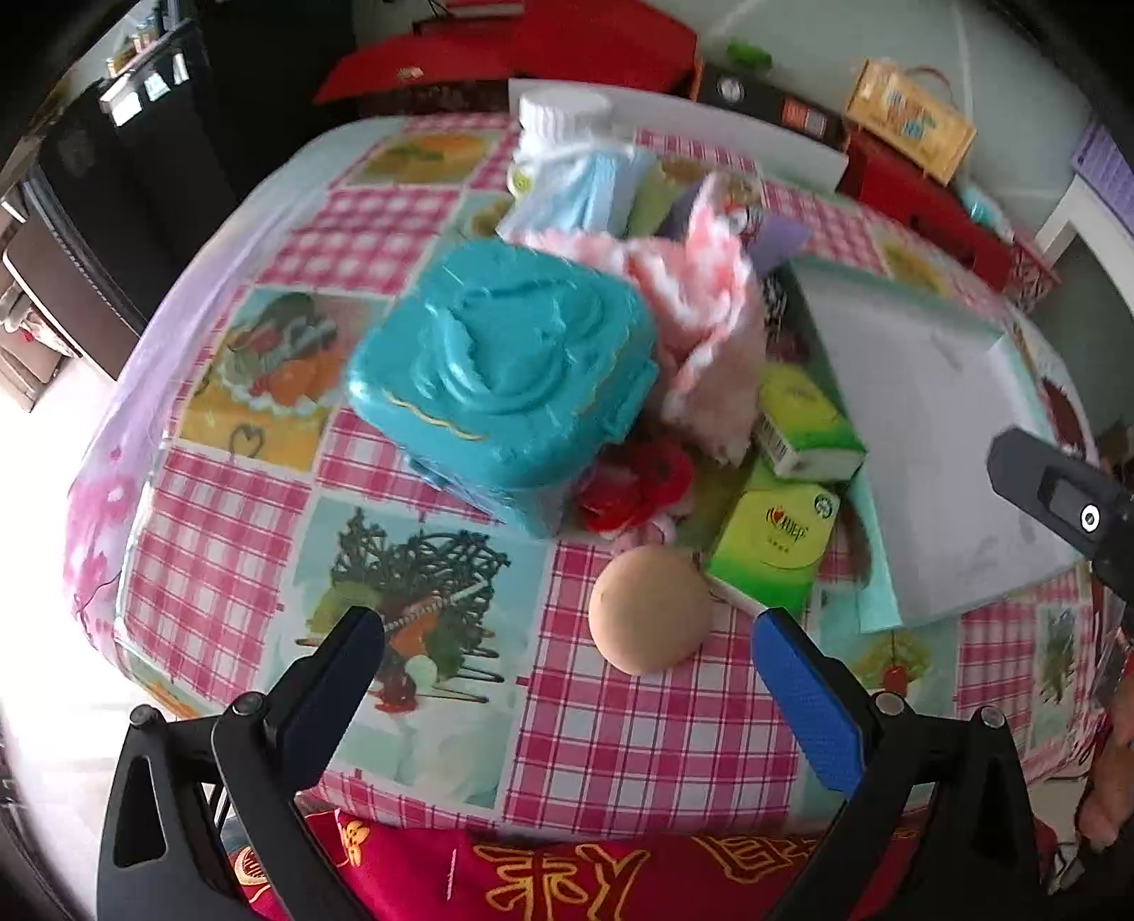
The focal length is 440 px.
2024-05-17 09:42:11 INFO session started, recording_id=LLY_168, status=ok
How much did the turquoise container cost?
Can't tell from the photo.
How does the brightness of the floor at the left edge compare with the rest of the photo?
The floor at the left edge is overexposed and looks almost pure white, much brighter than the rest.
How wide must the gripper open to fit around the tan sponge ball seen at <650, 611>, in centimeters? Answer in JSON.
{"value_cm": 5.2}
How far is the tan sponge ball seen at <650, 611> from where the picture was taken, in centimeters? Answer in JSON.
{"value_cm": 16.5}
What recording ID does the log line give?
LLY_168
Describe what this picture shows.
A black gripper with blue pads reaches over a table with a pink checked cover, holding a turquoise container, a round tan object, green packs, a pink fluffy cloth and a shallow white tray.
